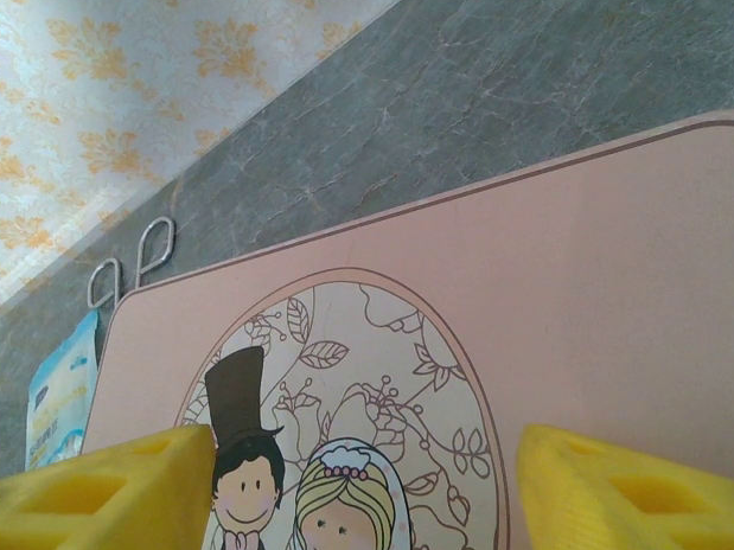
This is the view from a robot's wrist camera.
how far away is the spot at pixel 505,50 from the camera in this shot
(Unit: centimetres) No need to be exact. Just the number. 25
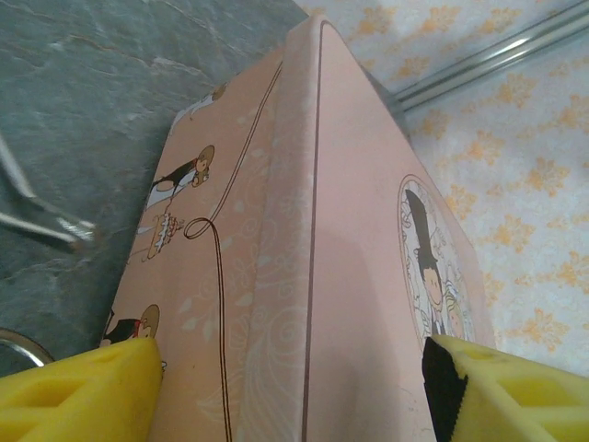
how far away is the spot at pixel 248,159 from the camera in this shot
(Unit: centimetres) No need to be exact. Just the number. 12
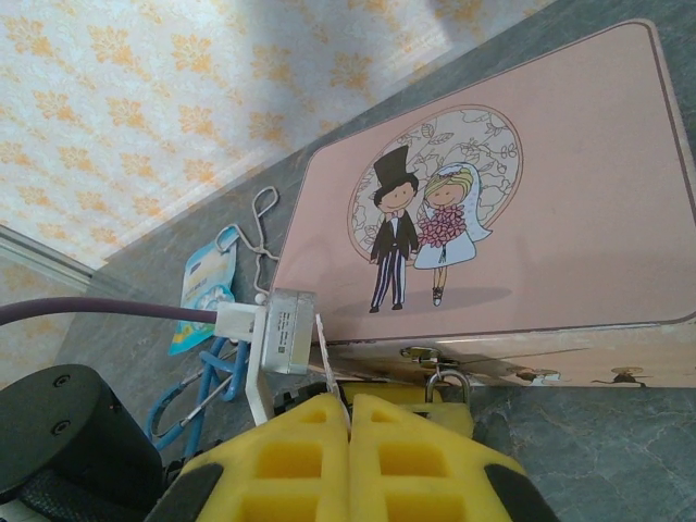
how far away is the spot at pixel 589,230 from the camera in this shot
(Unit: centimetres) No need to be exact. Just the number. 18
